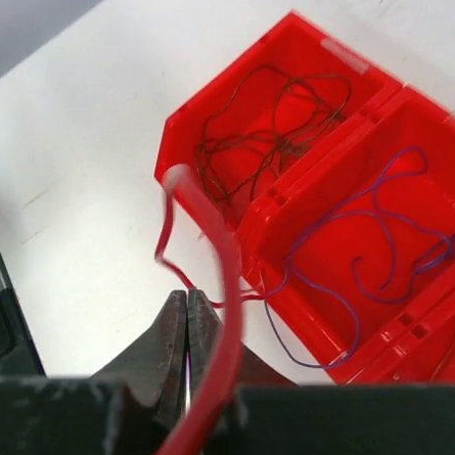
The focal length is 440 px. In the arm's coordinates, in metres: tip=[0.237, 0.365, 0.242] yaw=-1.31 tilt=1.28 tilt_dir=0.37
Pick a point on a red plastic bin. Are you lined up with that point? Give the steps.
Red plastic bin: at (234, 107)
Going straight down, the gripper lands at: (277, 365)
Error right in the image ≈ -0.015 m
Error up in the image ≈ 0.219 m
Image right, in the arm's axes = (cos(yaw), sin(yaw)) = (cos(-1.31), sin(-1.31)) = (0.258, -0.966)
Image up, in the arm's axes = (-sin(yaw), cos(yaw)) = (0.966, 0.258)
Move = error right × image right + error up × image up = -0.015 × (0.258, -0.966) + 0.219 × (0.966, 0.258) = (0.208, 0.071) m
Goal = tip + move = (0.237, 0.365) + (0.208, 0.071) = (0.445, 0.436) m
Distance to move = √(0.208² + 0.071²) = 0.220 m
Lined up (within 0.02 m)? 0.220 ≥ 0.02, so no
